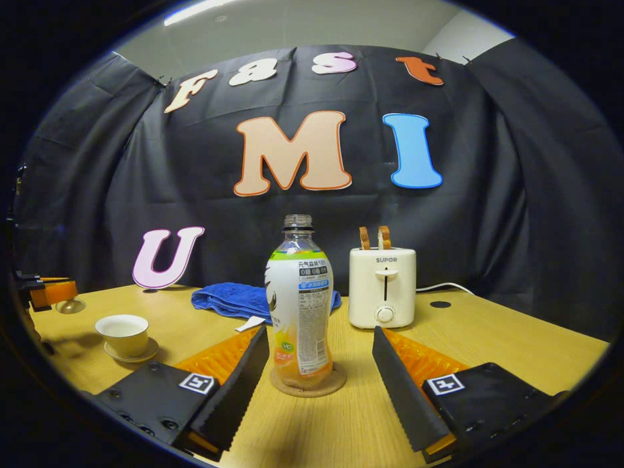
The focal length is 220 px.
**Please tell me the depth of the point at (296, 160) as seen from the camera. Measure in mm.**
700 millimetres

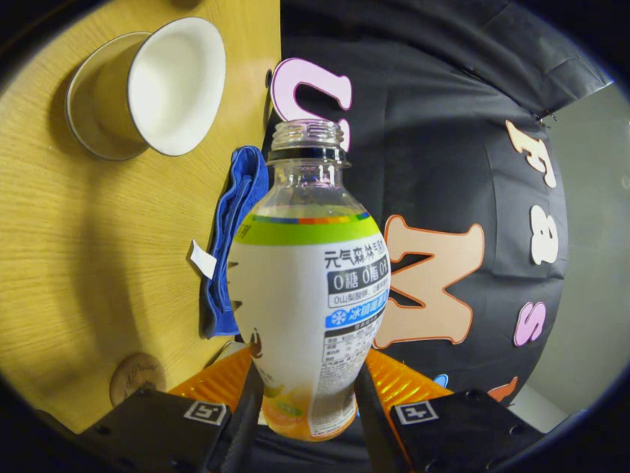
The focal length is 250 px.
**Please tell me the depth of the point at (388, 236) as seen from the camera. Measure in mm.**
643 millimetres

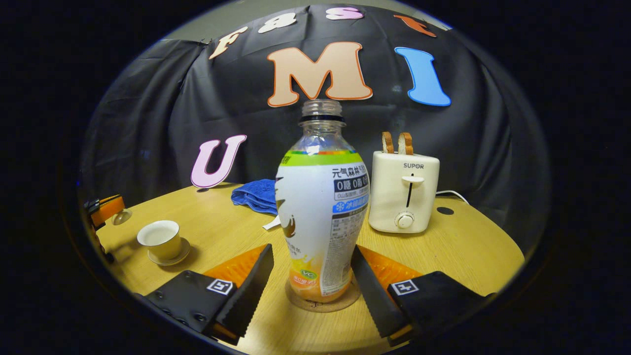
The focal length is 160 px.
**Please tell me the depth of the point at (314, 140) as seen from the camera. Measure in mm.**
97 millimetres

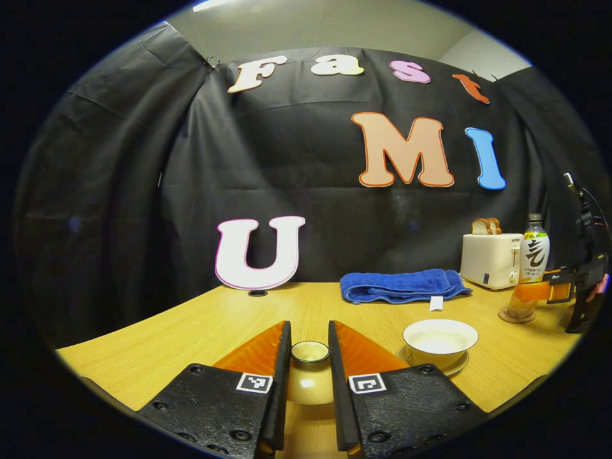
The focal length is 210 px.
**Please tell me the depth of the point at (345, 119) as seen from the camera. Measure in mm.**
707 millimetres

